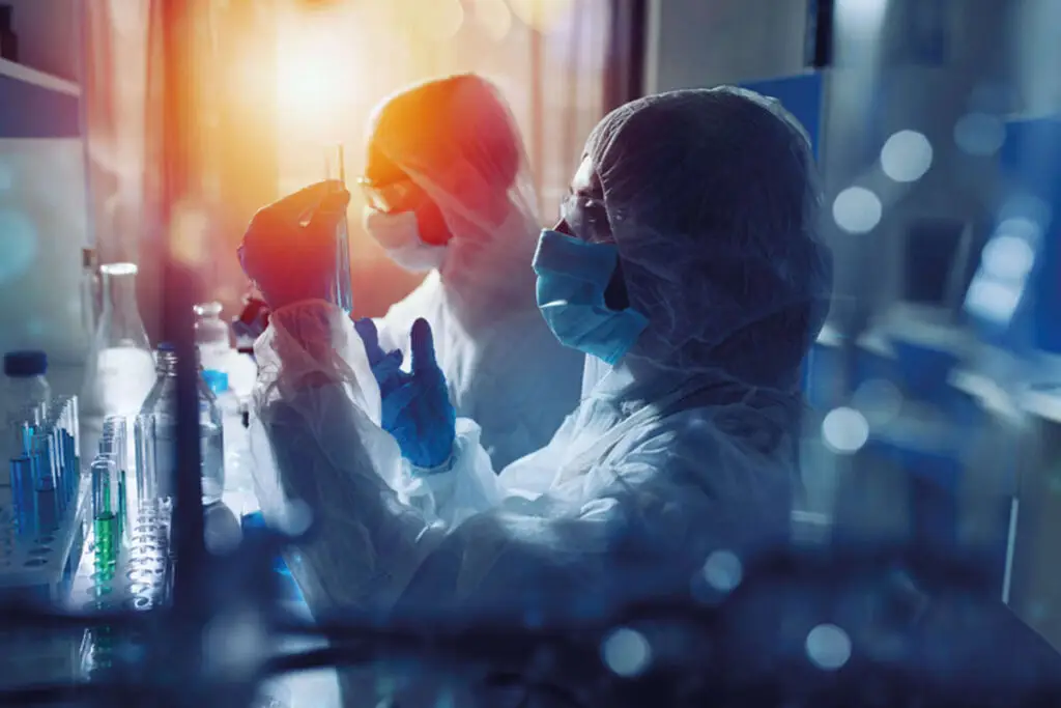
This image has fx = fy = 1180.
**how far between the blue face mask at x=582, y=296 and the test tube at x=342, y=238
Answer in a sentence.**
Measured in 3D, the distance from the blue face mask at x=582, y=296 to the test tube at x=342, y=238 is 271 mm.

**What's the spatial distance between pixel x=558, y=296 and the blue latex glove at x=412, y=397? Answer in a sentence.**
The Euclidean distance from pixel x=558, y=296 to the blue latex glove at x=412, y=397 measures 239 mm.

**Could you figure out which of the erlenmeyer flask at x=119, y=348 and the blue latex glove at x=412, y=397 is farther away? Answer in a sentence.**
As for the erlenmeyer flask at x=119, y=348 and the blue latex glove at x=412, y=397, the farther away is the erlenmeyer flask.

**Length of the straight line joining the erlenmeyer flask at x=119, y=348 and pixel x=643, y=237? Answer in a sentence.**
The segment joining the erlenmeyer flask at x=119, y=348 and pixel x=643, y=237 has a length of 781 mm.

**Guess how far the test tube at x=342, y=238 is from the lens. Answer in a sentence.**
The estimated depth of the test tube at x=342, y=238 from the camera is 1247 mm.

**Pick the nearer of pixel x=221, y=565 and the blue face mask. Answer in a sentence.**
Comparing pixel x=221, y=565 with the blue face mask, the nearer to the camera is pixel x=221, y=565.

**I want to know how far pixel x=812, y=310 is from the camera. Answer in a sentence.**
The distance between the lens and pixel x=812, y=310 is 1137 mm.

